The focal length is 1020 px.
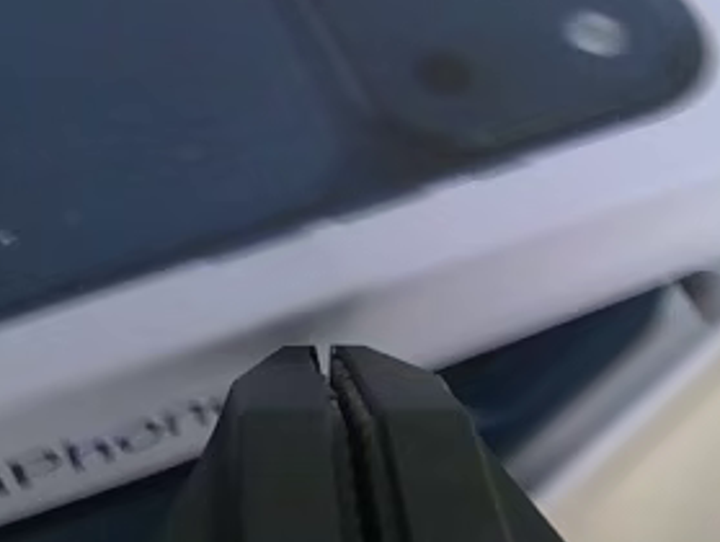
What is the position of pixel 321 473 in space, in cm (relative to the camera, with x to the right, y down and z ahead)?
(-0.3, 1.4, 7.0)

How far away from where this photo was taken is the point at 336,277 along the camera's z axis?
0.330 feet

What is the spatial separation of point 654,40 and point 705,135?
0.01 m

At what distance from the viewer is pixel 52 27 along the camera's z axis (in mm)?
111

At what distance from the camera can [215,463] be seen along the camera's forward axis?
0.07 metres

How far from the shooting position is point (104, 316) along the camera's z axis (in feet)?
0.31

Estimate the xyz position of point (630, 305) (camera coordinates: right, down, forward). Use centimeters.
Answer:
(3.5, 0.5, 13.6)

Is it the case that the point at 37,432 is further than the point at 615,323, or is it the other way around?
the point at 615,323

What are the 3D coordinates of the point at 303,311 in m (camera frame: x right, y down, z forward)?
(-0.006, 0.004, 0.099)

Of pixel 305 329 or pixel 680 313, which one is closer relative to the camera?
pixel 305 329

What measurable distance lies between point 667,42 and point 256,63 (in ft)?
0.16

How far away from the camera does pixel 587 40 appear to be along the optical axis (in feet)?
0.40

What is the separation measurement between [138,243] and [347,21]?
3.8 centimetres

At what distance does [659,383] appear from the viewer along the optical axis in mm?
131

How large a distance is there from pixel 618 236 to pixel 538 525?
0.06 m

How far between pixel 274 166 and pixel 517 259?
2.8 cm

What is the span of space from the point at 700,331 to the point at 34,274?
0.285 ft

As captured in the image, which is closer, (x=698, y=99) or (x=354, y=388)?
(x=354, y=388)

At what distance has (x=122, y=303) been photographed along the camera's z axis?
0.316 ft

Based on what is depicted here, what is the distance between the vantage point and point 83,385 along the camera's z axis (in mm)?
93

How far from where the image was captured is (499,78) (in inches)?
4.65
